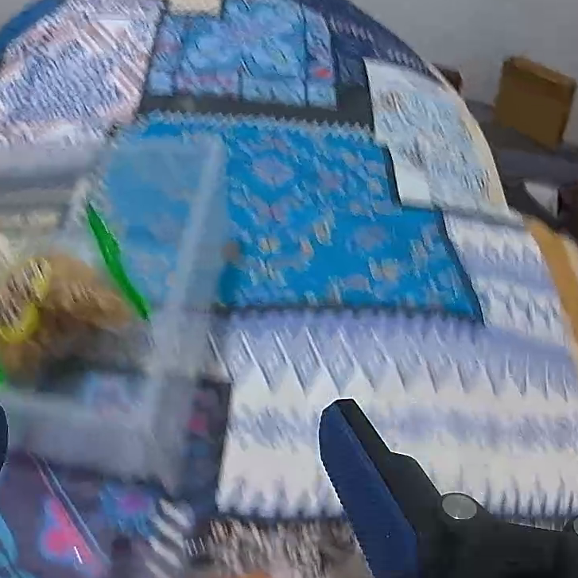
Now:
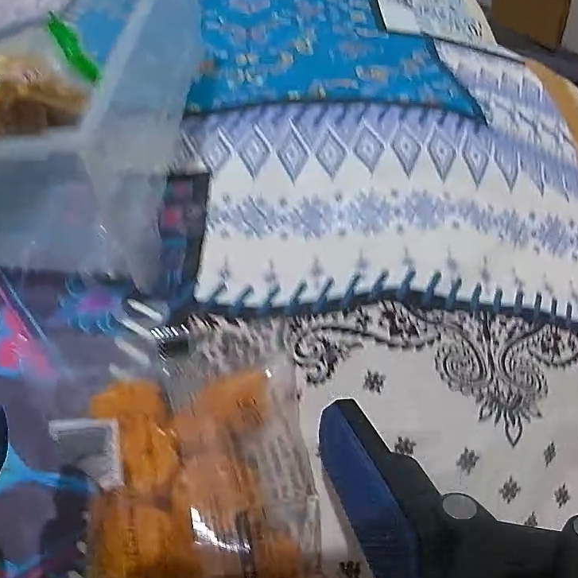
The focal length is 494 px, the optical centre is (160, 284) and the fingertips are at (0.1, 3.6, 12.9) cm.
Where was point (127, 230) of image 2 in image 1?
[159, 437]
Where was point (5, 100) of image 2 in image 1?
[50, 308]
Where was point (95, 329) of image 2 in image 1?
[133, 530]
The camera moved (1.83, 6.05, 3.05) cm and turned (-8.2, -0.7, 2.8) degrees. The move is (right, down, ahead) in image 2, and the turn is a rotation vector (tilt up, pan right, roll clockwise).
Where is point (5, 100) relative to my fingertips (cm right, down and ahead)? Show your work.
In image 1: (50, 308)
Lens distortion: too large to triangulate
Estimated depth ≈ 18.6 cm
Right of the camera ≈ -6.4 cm
Down from the camera ≈ -7.6 cm
Offset = (right, down, depth) − fingertips = (-6.4, -7.6, 18.6) − (0.1, 3.6, 12.9) = (-6.5, -11.2, 5.7) cm
Between the fingers? no
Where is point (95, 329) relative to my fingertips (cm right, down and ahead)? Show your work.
In image 1: (133, 530)
Lens distortion: too large to triangulate
Estimated depth ≈ 17.6 cm
Right of the camera = (x − centre x) × depth / focal length = (95 − 160) × 17.6 / 494 = -2.3 cm
Down from the camera = (y − centre y) × depth / focal length = (329 − 284) × 17.6 / 494 = 1.6 cm
Offset = (right, down, depth) − fingertips = (-2.3, 1.6, 17.6) − (0.1, 3.6, 12.9) = (-2.4, -2.0, 4.7) cm
Between the fingers? no
